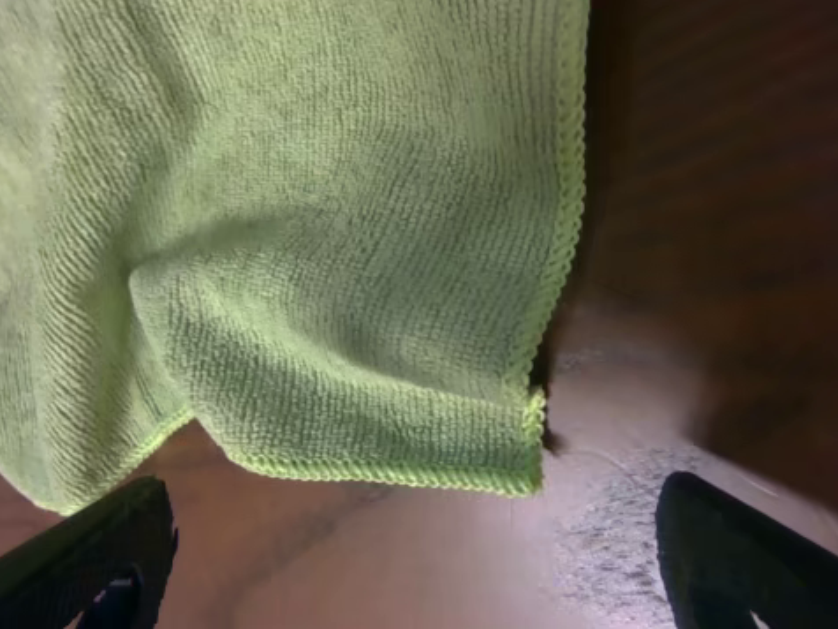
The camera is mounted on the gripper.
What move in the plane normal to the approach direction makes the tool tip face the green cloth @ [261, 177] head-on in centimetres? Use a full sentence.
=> For a straight-on approach to the green cloth, shift the end effector 3.8 cm to the left and 4.1 cm up.
